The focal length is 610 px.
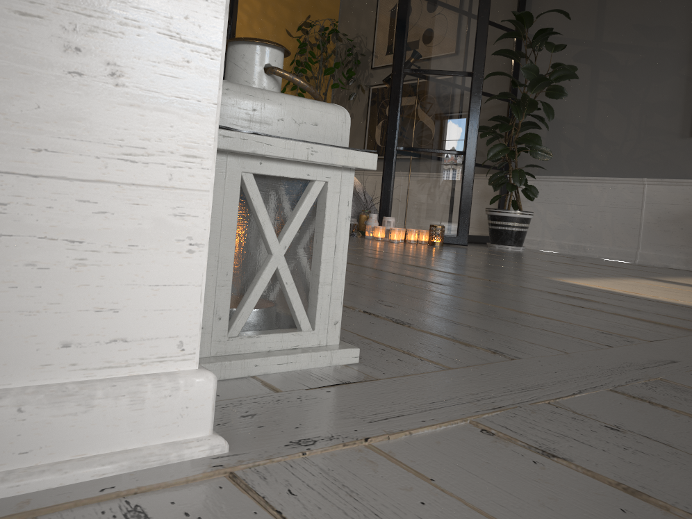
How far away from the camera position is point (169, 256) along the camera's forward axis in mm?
551

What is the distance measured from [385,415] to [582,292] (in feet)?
5.57

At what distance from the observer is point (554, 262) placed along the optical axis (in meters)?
3.60

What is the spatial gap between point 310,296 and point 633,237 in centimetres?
402

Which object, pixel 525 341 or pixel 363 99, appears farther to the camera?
pixel 363 99

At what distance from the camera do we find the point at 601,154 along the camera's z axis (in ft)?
14.9

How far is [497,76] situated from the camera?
16.3 ft

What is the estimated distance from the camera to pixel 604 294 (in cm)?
220

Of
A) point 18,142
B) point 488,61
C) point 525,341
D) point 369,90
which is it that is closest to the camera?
point 18,142

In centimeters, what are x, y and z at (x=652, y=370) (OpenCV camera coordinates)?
(53, 19, 108)

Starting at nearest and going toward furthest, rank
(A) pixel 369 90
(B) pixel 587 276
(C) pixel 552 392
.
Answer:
(C) pixel 552 392
(B) pixel 587 276
(A) pixel 369 90

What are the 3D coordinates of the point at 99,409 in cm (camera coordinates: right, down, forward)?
(-20, 12, 52)

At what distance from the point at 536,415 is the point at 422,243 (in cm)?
346

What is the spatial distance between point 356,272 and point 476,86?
255 centimetres

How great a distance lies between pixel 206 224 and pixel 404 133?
3894 mm

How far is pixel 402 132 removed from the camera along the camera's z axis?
433 centimetres

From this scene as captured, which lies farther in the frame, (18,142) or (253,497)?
(253,497)

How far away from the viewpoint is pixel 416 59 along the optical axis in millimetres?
4274

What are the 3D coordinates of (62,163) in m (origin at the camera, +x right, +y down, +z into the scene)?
(-0.23, -0.08, 0.49)

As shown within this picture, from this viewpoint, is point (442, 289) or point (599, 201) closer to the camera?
point (442, 289)

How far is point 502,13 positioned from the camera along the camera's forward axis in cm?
491

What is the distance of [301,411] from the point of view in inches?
28.1

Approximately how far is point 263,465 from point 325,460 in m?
0.06
